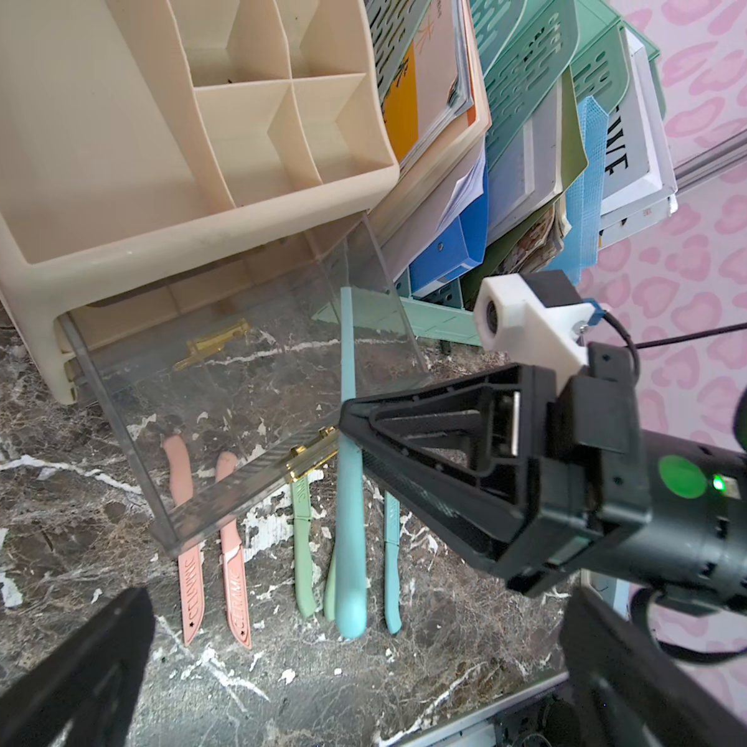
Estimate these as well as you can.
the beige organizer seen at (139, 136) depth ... 199 mm.
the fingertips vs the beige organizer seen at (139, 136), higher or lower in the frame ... Lower.
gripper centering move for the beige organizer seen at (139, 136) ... Left by 103 mm and up by 92 mm.
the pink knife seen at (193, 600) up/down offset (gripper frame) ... Down by 249 mm.
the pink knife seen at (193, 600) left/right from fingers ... Left by 144 mm.
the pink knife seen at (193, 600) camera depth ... 372 mm.
